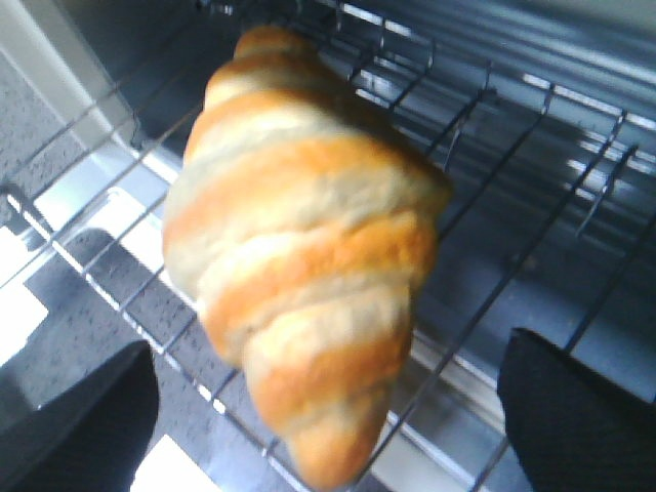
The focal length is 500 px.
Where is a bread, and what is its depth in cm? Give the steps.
Pixel: (303, 207)
Edges: (165, 211), (413, 298)
Apparent span = sqrt((413 - 165)^2 + (298 - 211)^2) = 263 px
True span ≈ 7.2 cm
Depth = focal length * true span / apparent span = 500 * 7.2 / 263 = 13.7 cm
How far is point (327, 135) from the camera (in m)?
0.131
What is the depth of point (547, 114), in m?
0.219
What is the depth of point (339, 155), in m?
0.128
